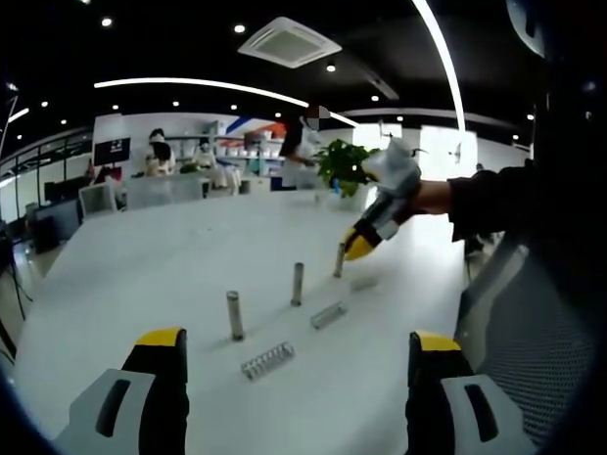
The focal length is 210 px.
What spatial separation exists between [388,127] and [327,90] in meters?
1.684

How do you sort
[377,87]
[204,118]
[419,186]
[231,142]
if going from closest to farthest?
[419,186]
[377,87]
[204,118]
[231,142]

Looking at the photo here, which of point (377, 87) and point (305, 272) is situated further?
point (377, 87)

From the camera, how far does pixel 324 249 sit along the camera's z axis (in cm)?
45.6

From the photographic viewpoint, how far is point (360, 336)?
0.205 m

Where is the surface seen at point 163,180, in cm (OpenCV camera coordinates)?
(-81.1, -28.1, 97.9)

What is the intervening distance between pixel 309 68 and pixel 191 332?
13.025 feet

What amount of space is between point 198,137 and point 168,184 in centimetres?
385.8

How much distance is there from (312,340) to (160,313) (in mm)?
194

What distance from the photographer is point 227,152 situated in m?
4.486

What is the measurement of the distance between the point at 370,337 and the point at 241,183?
309.4 centimetres

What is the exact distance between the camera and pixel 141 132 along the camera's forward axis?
304.0cm

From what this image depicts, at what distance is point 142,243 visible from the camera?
40.9 cm

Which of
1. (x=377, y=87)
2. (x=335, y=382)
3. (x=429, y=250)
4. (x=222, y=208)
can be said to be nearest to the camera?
(x=335, y=382)

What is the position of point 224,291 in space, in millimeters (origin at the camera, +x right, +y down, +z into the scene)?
(-114, 91, 273)

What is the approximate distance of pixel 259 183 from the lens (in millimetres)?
3285

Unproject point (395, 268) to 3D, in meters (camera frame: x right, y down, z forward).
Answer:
(0.180, 0.080, 0.374)

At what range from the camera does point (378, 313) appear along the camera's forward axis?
0.801 ft

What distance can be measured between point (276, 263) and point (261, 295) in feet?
0.343

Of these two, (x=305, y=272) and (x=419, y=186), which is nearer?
(x=419, y=186)

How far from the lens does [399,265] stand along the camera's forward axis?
1.267 feet

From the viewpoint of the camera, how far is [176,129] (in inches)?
143.22

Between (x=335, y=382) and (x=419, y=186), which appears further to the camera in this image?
(x=419, y=186)
